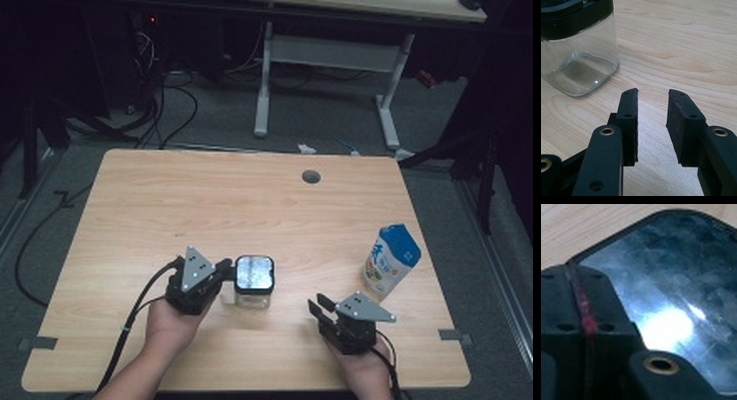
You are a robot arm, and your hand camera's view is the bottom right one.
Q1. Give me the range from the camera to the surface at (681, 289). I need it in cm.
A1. 14.7 cm

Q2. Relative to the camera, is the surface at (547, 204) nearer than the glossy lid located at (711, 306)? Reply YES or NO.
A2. NO

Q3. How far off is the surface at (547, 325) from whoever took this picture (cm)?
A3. 8.0 cm

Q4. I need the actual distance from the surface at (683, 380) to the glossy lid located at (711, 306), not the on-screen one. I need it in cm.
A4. 7.3 cm

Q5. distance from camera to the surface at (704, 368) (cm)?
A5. 12.4 cm

